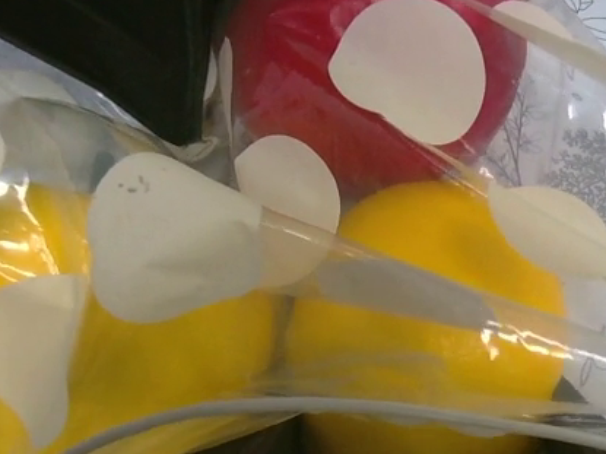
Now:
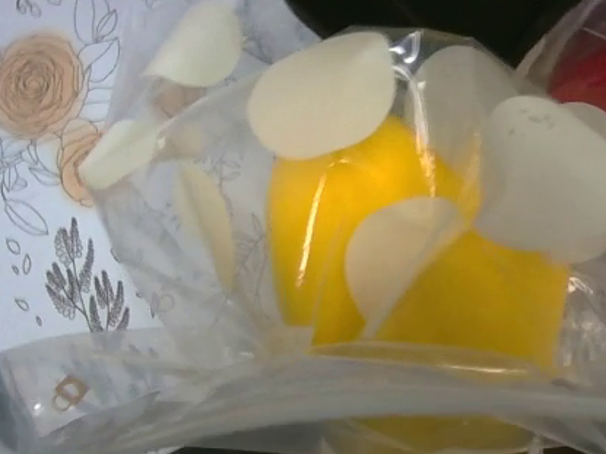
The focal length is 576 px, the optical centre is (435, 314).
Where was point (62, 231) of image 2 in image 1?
out of view
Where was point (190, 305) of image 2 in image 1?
out of view
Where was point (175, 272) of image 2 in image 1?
out of view
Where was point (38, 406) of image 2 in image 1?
out of view
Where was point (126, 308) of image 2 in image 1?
out of view
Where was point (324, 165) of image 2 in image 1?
out of view
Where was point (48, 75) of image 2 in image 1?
out of view
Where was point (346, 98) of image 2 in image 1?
out of view
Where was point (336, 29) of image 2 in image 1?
moved
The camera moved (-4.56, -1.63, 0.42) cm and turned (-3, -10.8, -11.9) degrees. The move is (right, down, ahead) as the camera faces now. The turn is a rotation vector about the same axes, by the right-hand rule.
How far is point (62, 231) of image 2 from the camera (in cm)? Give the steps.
In image 1: out of view, so can't triangulate
Depth ~ 20.0 cm
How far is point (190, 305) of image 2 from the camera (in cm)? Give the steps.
In image 1: out of view, so can't triangulate
Depth ~ 18.5 cm
